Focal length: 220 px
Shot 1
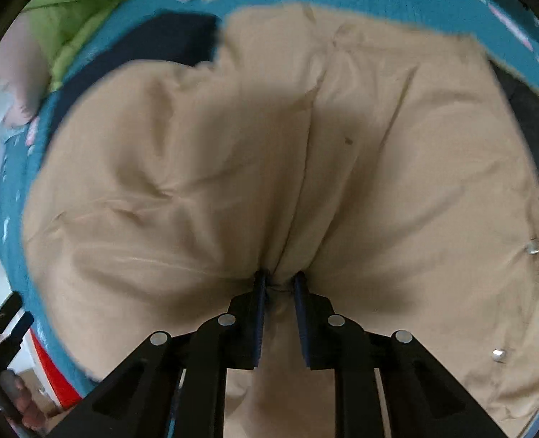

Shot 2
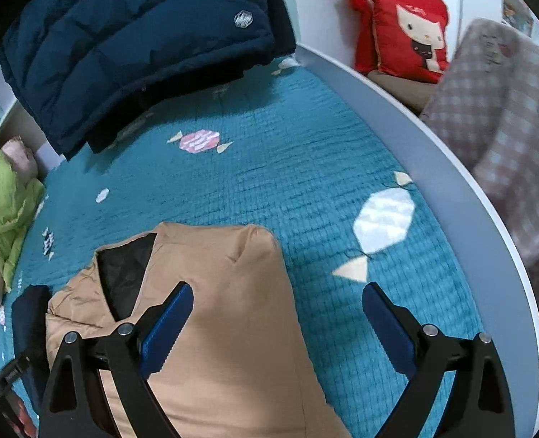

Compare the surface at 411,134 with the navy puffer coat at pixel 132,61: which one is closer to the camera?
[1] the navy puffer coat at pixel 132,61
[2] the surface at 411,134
2
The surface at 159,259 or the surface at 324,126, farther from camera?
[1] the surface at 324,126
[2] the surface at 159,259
1
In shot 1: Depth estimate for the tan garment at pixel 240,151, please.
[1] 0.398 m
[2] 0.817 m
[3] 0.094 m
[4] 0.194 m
3
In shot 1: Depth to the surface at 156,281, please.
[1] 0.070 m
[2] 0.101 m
2
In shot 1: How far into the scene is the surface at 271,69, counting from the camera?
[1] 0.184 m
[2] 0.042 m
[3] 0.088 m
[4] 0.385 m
3
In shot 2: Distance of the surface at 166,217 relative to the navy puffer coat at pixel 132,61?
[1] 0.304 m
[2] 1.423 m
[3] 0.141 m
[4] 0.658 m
1
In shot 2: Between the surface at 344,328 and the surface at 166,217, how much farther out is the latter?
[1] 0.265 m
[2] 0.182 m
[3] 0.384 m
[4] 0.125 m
4
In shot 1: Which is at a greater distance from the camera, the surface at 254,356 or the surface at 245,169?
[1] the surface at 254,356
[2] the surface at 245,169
2
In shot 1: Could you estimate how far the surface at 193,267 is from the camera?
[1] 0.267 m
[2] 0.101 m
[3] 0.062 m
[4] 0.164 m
2
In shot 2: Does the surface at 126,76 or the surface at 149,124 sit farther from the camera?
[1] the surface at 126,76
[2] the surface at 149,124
2
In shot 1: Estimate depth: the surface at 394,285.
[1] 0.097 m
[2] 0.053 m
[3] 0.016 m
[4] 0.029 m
1
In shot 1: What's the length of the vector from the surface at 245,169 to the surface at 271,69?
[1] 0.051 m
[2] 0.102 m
1
